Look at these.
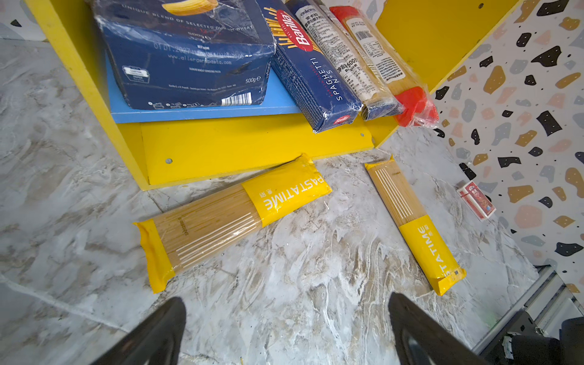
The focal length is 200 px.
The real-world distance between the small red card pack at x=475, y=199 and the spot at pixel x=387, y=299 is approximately 15 inches.
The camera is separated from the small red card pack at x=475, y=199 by 21 inches.
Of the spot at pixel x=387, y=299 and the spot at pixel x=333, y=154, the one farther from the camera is the spot at pixel x=333, y=154.
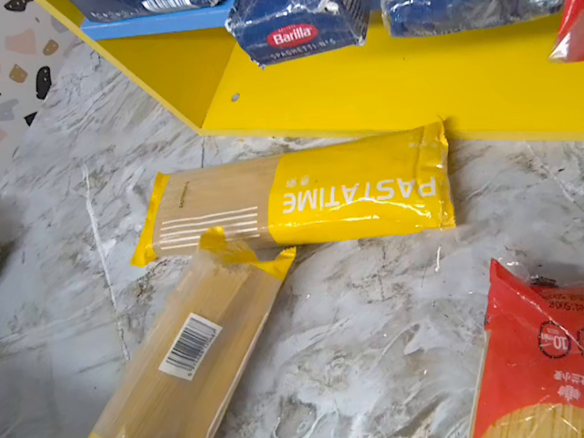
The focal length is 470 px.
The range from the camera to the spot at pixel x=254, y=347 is 16 inches.
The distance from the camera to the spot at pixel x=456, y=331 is 12 inches.
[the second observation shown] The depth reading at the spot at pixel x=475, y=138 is 14 inches.
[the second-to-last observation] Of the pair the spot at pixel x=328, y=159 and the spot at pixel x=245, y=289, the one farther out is the spot at pixel x=328, y=159.
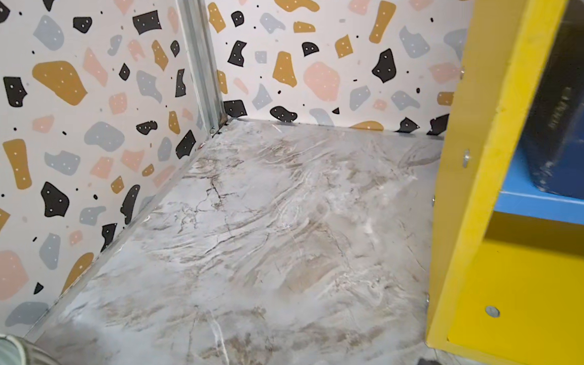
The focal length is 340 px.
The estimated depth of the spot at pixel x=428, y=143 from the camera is 20 inches.
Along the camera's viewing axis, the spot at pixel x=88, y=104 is 15 inches out.
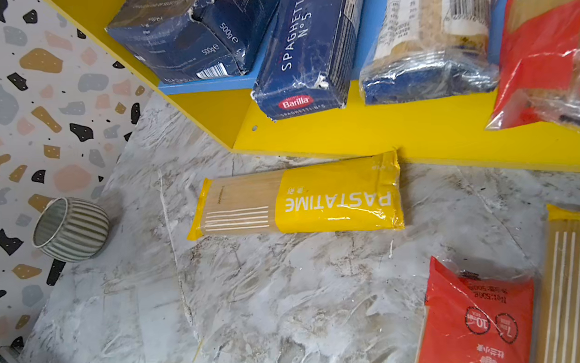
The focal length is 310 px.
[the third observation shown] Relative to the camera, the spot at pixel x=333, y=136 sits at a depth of 21 inches.
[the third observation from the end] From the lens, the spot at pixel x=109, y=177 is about 24 inches away.
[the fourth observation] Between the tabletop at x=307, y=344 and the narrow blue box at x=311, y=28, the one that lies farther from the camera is the tabletop.
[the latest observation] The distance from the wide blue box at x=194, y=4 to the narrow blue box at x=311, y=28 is 4 inches.
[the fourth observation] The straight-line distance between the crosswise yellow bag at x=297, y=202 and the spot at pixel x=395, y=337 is 7 inches.
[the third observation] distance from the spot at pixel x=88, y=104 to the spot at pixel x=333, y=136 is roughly 13 inches
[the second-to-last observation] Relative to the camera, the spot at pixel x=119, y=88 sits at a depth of 17 inches.
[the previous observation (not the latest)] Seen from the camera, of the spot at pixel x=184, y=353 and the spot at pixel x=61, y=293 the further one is the spot at pixel x=61, y=293.
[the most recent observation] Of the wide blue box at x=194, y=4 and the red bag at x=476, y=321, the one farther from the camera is the wide blue box.
